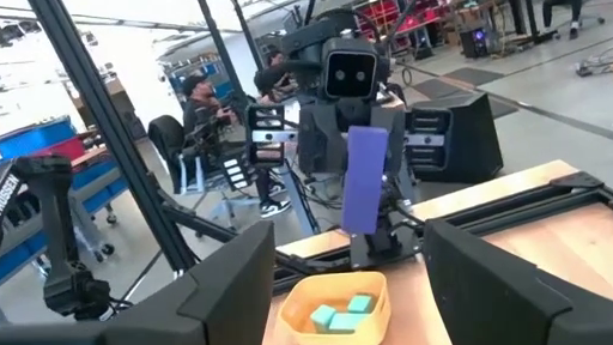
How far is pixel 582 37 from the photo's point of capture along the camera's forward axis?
15.857ft

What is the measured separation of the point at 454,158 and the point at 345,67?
2327mm

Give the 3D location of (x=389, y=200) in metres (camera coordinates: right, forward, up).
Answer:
(0.146, 0.677, -0.049)

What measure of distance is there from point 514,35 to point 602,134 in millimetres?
3361

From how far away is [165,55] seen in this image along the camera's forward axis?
476.0cm

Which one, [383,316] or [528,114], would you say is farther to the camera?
[528,114]

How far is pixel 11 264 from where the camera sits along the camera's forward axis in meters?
2.956

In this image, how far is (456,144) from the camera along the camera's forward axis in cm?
244.8

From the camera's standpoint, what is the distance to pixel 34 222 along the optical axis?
10.823 feet

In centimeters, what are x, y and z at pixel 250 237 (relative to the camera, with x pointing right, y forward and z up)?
(-1.3, 9.1, -1.5)

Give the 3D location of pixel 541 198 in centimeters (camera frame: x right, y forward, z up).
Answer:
(41.0, 65.9, -4.5)

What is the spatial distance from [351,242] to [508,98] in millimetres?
3925

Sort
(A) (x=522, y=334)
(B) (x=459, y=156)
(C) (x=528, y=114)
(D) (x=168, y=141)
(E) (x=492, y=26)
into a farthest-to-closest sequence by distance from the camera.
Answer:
(E) (x=492, y=26) → (C) (x=528, y=114) → (D) (x=168, y=141) → (B) (x=459, y=156) → (A) (x=522, y=334)

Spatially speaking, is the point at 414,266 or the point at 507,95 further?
the point at 507,95

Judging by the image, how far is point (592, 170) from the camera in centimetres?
219.5

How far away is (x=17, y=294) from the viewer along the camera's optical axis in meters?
3.432

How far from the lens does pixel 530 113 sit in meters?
3.356

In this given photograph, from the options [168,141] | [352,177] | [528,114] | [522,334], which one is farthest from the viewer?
[528,114]

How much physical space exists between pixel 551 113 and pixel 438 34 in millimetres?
2848

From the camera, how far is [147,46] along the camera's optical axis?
4665 millimetres

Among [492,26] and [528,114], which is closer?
[528,114]

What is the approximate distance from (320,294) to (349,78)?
1.190ft

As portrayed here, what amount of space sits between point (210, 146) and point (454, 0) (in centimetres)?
457.8
